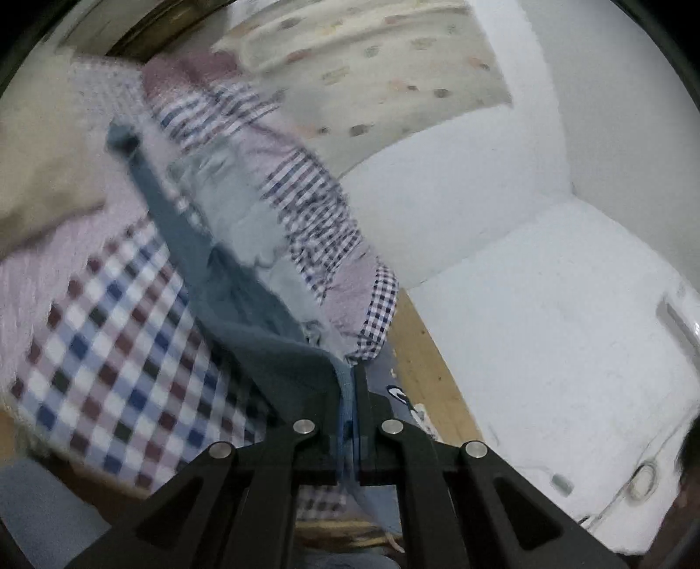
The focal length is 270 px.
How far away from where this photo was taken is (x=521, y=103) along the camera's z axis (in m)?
1.201

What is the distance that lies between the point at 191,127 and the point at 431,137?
134.1 centimetres

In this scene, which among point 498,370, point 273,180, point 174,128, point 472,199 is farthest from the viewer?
point 472,199

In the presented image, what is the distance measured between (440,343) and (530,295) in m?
0.700

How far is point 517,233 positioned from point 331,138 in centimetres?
162.6

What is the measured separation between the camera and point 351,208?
157.3 centimetres

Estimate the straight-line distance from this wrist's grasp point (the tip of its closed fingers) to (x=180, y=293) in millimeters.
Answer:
386

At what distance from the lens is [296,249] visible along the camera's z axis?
1023 mm

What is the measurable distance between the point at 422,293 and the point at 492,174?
1.044 m

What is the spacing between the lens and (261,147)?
86.3cm

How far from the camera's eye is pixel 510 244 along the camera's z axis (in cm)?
180.2

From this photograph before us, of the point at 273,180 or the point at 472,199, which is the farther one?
the point at 472,199

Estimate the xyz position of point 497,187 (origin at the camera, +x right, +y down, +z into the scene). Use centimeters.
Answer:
(111.2, -84.9, 161.5)

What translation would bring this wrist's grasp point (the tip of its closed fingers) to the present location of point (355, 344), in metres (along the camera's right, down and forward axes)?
(0.049, 0.147, 1.075)

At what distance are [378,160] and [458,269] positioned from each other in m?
1.027

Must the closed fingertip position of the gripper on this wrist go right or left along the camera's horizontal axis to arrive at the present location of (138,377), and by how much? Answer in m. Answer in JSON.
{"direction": "left", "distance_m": 0.261}

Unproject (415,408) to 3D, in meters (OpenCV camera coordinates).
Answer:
(0.342, 0.510, 1.214)

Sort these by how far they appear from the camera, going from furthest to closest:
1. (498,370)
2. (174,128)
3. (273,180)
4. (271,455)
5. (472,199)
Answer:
(472,199) → (498,370) → (273,180) → (174,128) → (271,455)

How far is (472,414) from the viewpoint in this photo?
47.76 inches

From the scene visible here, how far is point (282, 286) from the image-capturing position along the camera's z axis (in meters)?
0.876

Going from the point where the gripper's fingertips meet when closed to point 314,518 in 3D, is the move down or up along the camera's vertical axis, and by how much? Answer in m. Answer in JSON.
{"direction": "down", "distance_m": 0.440}

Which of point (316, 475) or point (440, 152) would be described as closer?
point (316, 475)

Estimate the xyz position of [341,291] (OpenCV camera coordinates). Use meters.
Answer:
(-0.017, -0.057, 1.255)

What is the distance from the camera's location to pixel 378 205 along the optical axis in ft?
5.229

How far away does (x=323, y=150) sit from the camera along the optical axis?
132.0 centimetres

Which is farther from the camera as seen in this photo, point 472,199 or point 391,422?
point 472,199

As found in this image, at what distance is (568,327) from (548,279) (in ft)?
1.351
